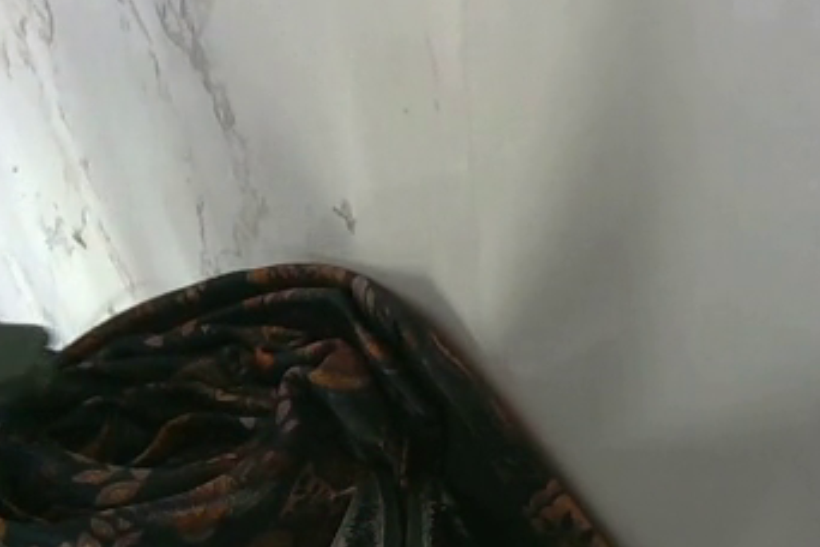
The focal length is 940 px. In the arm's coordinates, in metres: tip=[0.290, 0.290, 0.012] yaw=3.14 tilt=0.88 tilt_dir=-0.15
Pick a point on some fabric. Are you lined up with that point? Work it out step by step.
Fabric: pixel (164, 495)
Where the gripper would land if it went straight down: (441, 476)
Error right in the image ≈ -0.018 m
Error up in the image ≈ 0.010 m, ignoring height (the point only appears below the landing spot because of the viewpoint)
Image right, in the arm's axes = (cos(yaw), sin(yaw)) = (cos(3.14), sin(3.14)) = (-1.000, 0.002)
Image up, in the arm's axes = (-sin(yaw), cos(yaw)) = (-0.002, -1.000)
Move = error right · image right + error up · image up = -0.018 · (-1.000, 0.002) + 0.010 · (-0.002, -1.000) = (0.018, -0.010) m
Target = tip + move = (0.290, 0.290) + (0.018, -0.010) = (0.308, 0.280) m
Distance to move = √(0.018² + (-0.010)²) = 0.021 m
Lined up (within 0.02 m)? 0.021 ≥ 0.02, so no
